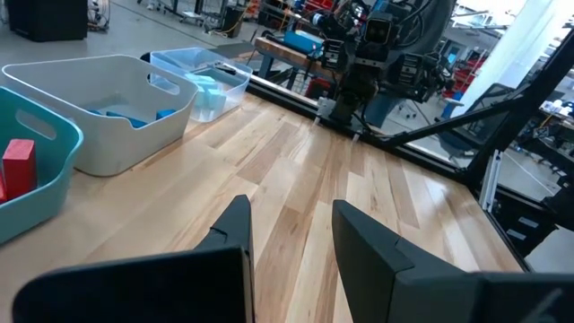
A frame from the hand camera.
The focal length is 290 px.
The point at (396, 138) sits 73.0 cm from the camera.
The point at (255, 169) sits 45.2 cm from the camera.
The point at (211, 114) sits 52.7 cm from the camera.
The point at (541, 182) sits 364.7 cm from the camera.
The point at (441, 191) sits 63.9 cm from the camera.
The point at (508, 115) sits 63.8 cm from the camera.
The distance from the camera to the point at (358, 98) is 70.6 cm.
